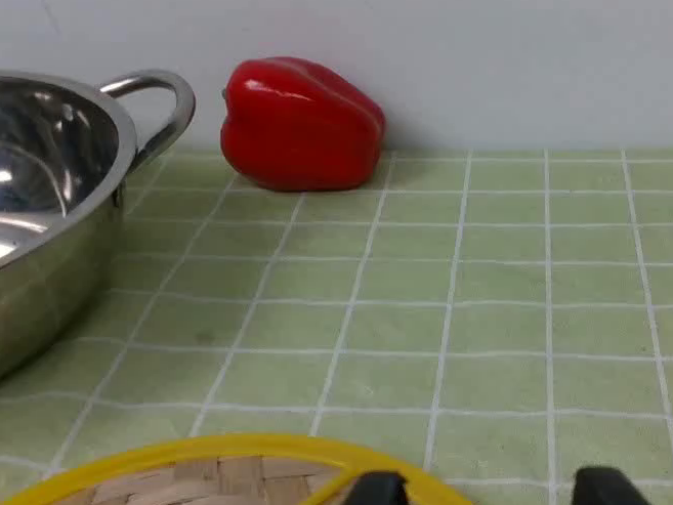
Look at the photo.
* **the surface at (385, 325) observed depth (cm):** 38.9
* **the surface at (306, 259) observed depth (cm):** 44.3
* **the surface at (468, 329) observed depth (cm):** 38.0
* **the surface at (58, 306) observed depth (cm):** 38.2
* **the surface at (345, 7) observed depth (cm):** 49.9
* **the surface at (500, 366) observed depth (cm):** 35.6
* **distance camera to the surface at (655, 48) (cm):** 47.6
